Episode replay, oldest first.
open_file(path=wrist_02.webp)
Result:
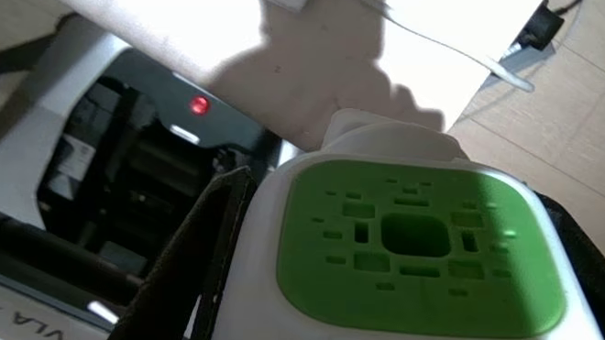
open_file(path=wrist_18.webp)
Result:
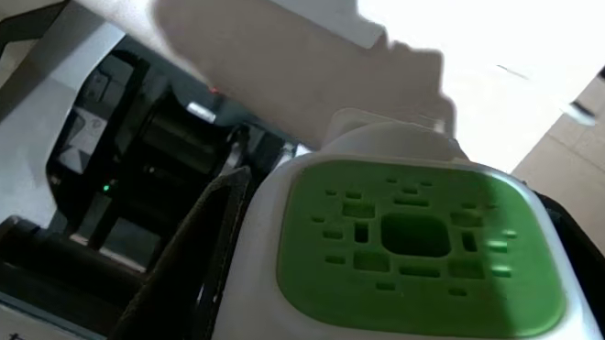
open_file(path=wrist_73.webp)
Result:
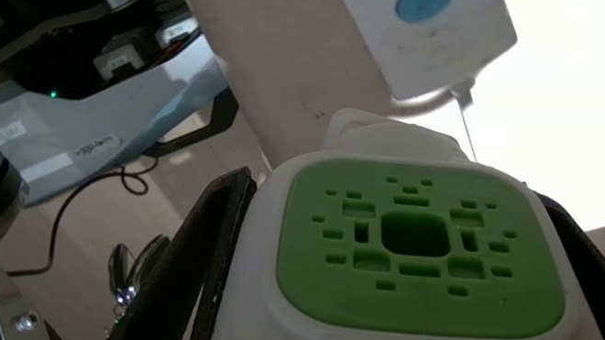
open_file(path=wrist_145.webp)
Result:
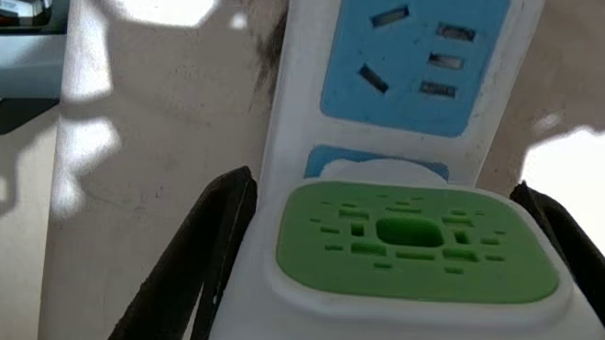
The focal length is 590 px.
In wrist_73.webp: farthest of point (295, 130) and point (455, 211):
point (295, 130)
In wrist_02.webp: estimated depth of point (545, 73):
44 inches
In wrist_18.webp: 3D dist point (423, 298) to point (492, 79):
11 inches
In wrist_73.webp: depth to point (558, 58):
10 inches
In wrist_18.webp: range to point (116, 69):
36 inches
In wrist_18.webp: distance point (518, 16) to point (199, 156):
28 inches
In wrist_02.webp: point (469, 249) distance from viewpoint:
3 inches
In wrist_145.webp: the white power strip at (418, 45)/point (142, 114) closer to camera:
the white power strip at (418, 45)
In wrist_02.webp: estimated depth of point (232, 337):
3 inches
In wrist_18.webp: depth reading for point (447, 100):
13 inches
